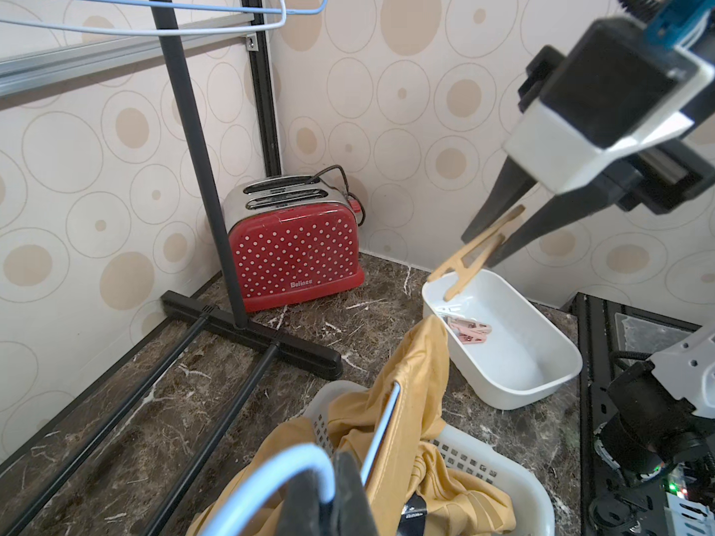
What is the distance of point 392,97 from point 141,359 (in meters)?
0.664

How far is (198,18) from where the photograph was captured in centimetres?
58.4

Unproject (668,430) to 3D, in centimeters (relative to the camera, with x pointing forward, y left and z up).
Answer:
(39.1, -33.0, -16.4)

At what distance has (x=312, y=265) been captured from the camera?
2.092 feet

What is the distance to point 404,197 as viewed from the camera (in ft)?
2.561

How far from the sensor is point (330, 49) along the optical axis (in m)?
0.678

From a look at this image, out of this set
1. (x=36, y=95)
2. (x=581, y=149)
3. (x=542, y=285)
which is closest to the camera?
(x=581, y=149)

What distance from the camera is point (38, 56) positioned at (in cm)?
37.1

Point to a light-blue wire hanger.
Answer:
(253, 478)

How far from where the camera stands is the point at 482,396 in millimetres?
527

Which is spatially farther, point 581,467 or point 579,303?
point 579,303

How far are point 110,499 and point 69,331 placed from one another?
0.853ft

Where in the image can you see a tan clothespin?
(468, 263)

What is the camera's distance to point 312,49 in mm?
691

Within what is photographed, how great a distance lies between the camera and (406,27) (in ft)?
1.992

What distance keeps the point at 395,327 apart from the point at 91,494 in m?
0.521

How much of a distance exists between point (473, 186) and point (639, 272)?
1.076 ft

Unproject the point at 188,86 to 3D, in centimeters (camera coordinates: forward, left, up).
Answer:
(36.7, 19.3, 19.2)

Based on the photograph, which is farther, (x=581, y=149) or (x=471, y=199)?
(x=471, y=199)
